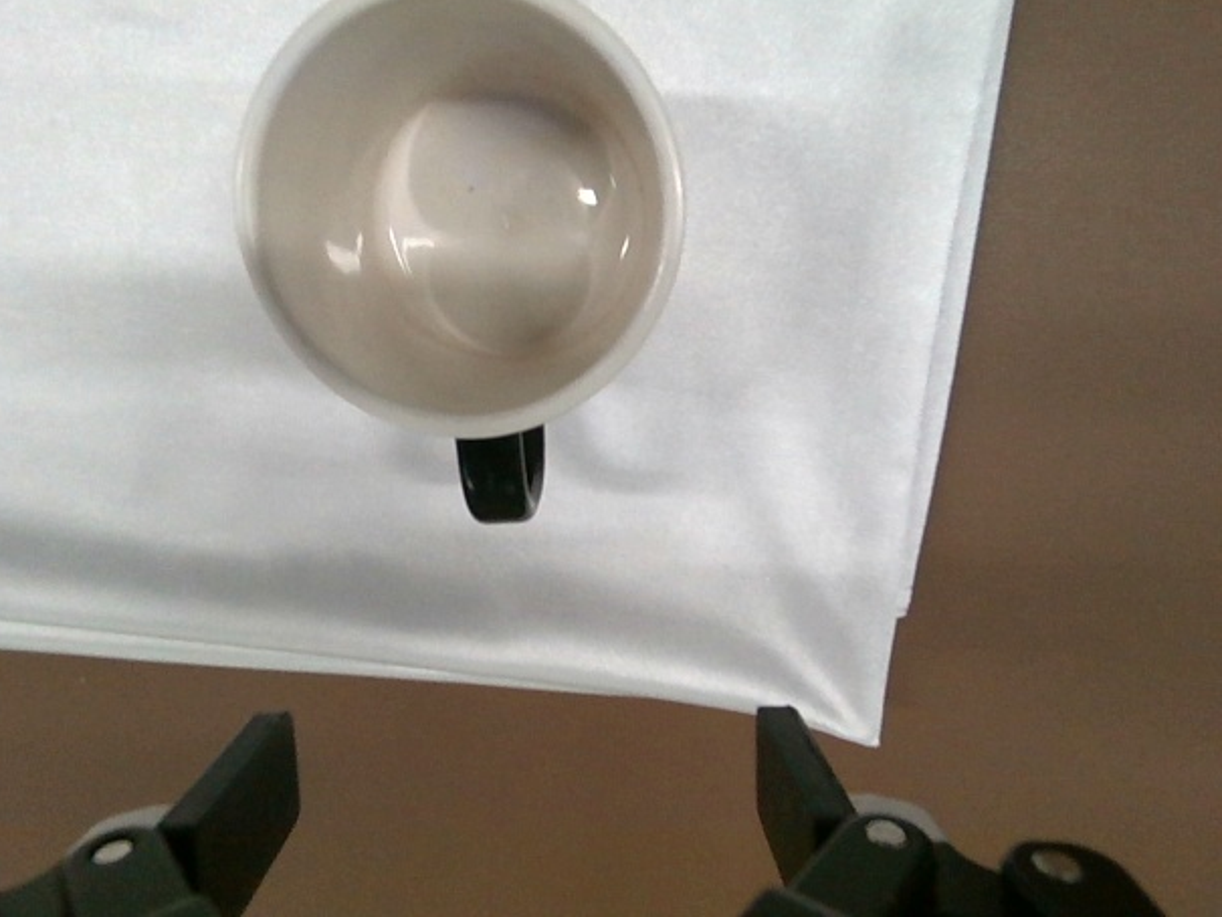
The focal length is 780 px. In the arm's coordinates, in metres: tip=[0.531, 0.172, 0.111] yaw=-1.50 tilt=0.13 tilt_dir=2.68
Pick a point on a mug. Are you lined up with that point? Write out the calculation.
Mug: at (461, 190)
Where the gripper would land: (563, 552)
Error right in the image ≈ -0.029 m
Error up in the image ≈ 0.114 m
Image right, in the arm's axes = (cos(yaw), sin(yaw)) = (cos(-1.50), sin(-1.50)) = (0.071, -0.997)
Image up, in the arm's axes = (-sin(yaw), cos(yaw)) = (0.997, 0.071)
Move = error right × image right + error up × image up = -0.029 × (0.071, -0.997) + 0.114 × (0.997, 0.071) = (0.112, 0.037) m
New position = tip + move = (0.531, 0.172) + (0.112, 0.037) = (0.643, 0.209) m
Distance to move = √(0.112² + 0.037²) = 0.118 m
Lined up (within 0.02 m)? 0.118 ≥ 0.02, so no
